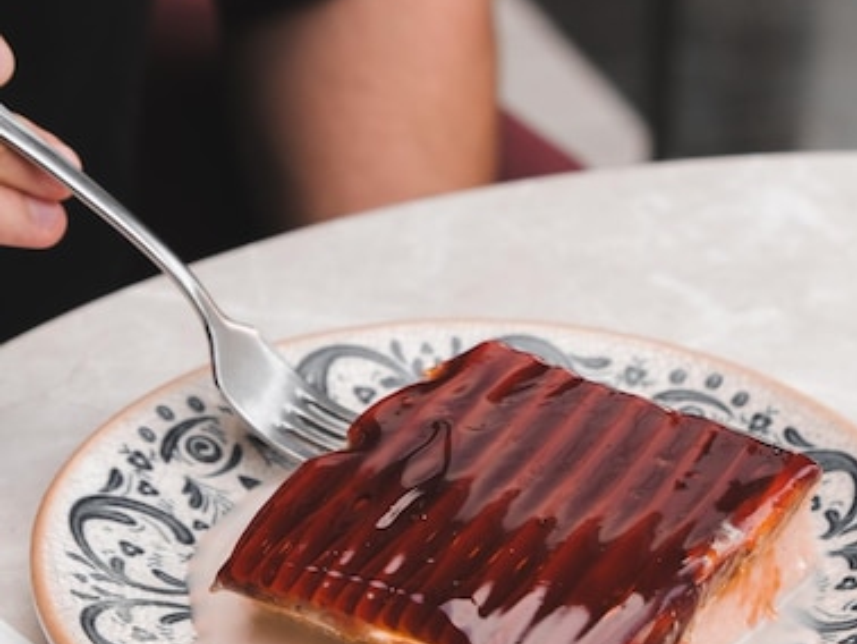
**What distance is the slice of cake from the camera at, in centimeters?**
About 67.9 cm

